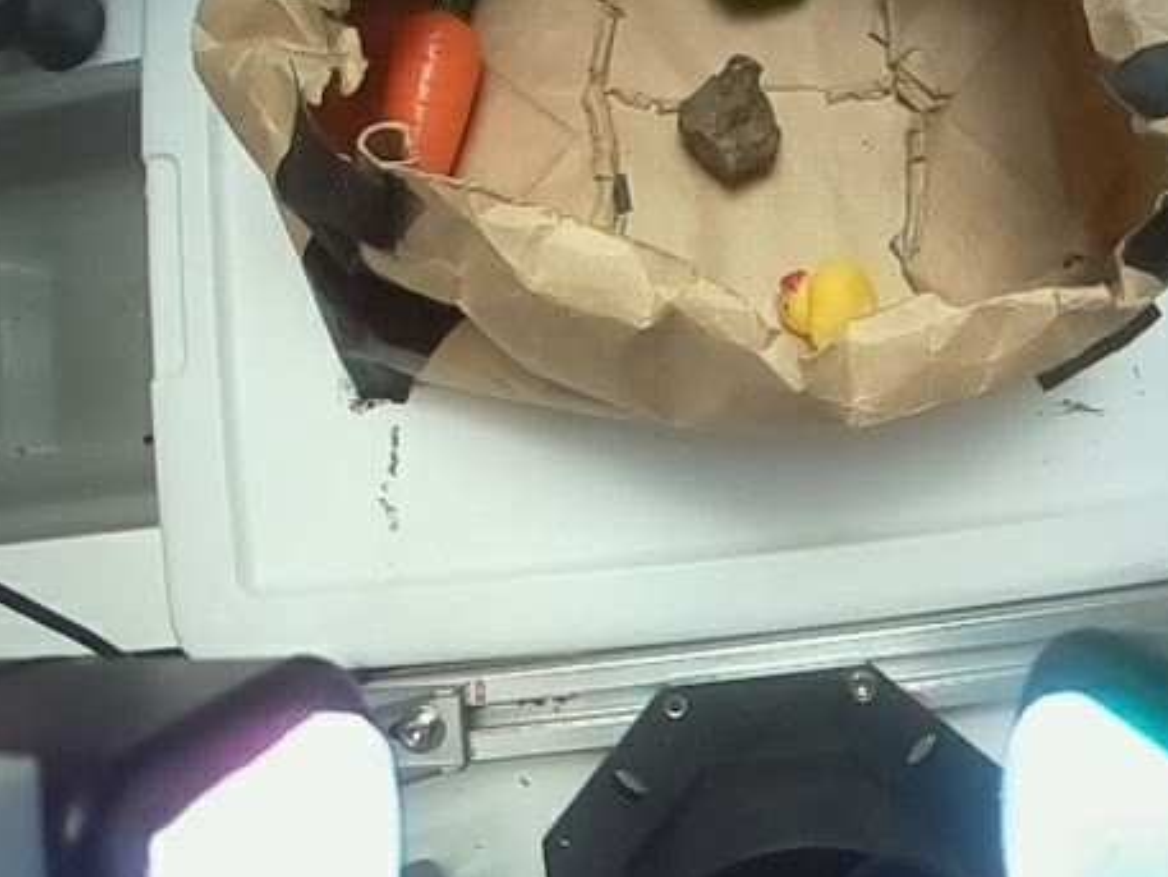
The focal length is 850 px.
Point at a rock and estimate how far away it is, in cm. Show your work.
Location: (729, 129)
Endpoints: (702, 84), (773, 161)
Size in the image = sqrt((773 - 702)**2 + (161 - 84)**2) = 105 px
Real size ~ 3.6 cm
Distance = focal length * real size / size in the image = 850 * 3.6 / 105 = 29.1 cm
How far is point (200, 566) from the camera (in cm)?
29.0
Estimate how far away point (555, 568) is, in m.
0.287
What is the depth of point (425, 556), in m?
0.289
